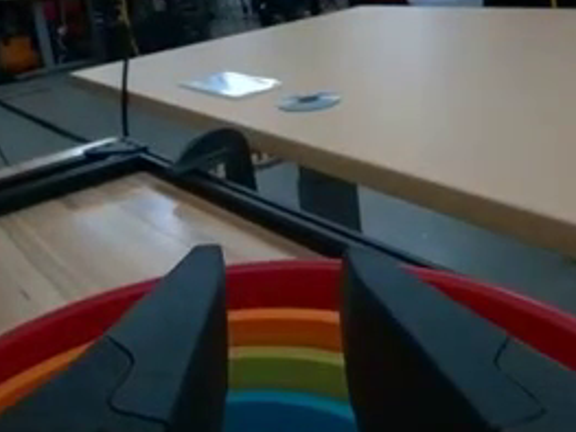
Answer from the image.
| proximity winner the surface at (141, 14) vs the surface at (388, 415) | surface at (388, 415) |
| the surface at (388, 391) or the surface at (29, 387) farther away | surface at (29, 387) |
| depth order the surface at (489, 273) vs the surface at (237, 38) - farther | surface at (237, 38) |
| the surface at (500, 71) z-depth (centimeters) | 91 |
